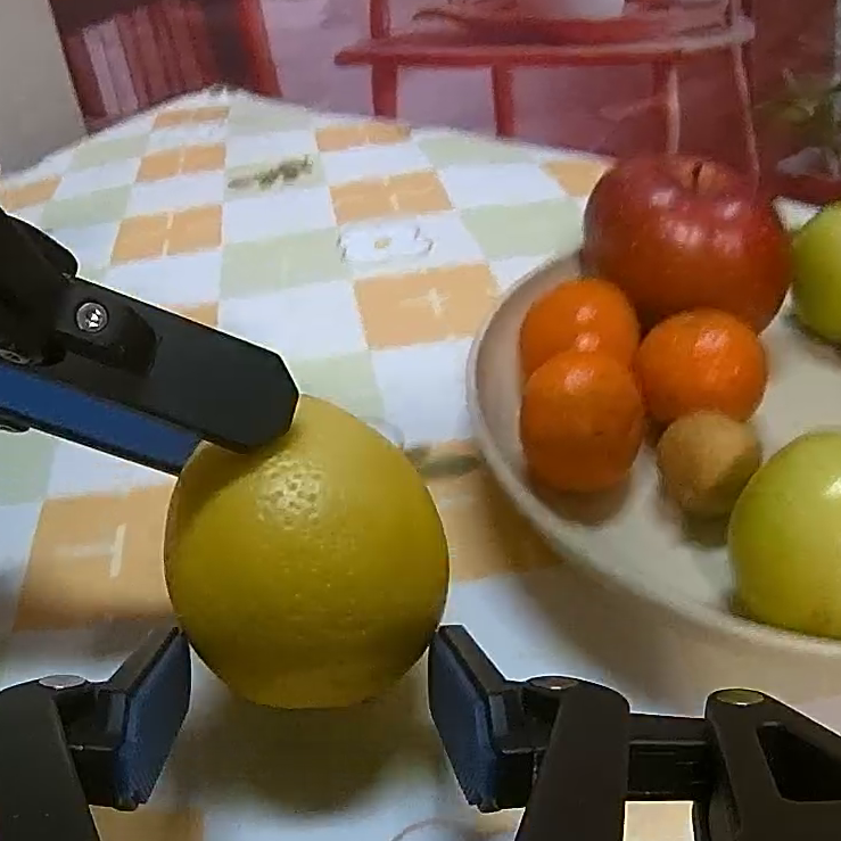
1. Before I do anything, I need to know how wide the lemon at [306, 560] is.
Roughly 4.7 cm.
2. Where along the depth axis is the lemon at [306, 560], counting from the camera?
12.9 cm or so.
